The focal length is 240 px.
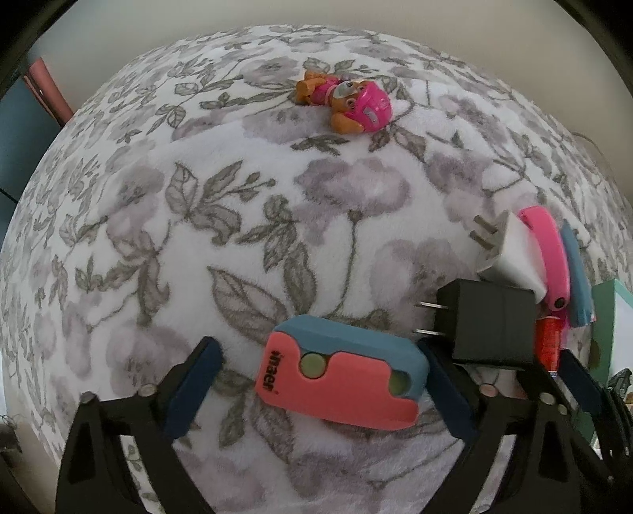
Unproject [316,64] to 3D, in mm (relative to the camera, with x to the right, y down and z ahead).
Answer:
(1, -216, 184)

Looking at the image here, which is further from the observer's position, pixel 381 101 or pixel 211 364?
pixel 381 101

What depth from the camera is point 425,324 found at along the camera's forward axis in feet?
0.373

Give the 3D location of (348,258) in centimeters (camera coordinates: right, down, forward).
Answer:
(1.7, -0.7, 12.4)

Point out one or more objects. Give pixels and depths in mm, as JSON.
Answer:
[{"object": "pink-and-blue case", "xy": [340, 382], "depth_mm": 84}]

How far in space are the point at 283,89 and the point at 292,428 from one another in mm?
249

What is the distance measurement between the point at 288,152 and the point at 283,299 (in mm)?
96

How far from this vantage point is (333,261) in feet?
0.406

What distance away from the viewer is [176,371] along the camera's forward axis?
78mm

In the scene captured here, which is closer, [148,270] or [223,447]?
[223,447]

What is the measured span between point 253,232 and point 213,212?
0.031 meters

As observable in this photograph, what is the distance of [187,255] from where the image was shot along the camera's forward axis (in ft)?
0.415

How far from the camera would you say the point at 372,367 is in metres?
0.084

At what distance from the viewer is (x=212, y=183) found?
139mm

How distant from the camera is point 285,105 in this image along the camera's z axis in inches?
6.37

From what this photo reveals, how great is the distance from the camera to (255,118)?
13.7 centimetres

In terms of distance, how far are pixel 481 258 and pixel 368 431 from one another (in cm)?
11.4

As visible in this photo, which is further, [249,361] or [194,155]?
[194,155]
